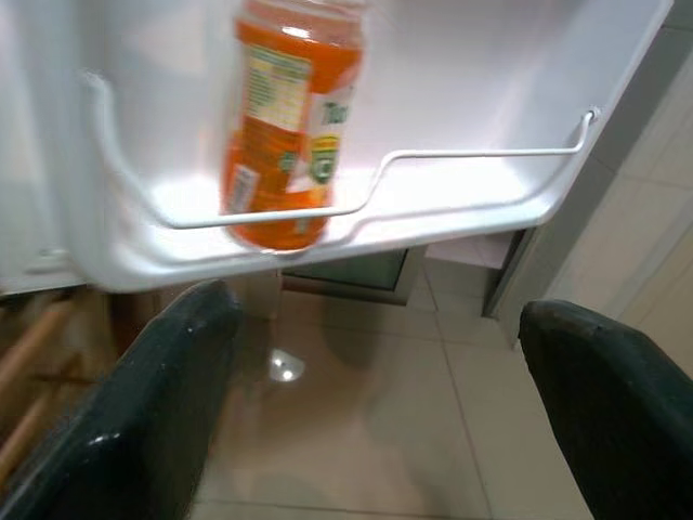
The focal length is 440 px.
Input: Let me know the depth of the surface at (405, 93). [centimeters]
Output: approximately 29.3 cm
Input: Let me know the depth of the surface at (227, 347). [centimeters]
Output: approximately 8.8 cm
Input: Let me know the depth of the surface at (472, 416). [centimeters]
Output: approximately 96.9 cm
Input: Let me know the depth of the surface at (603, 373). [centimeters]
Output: approximately 7.2 cm
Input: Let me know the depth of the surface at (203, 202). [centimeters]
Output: approximately 23.5 cm
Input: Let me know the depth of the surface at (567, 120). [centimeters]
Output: approximately 30.6 cm
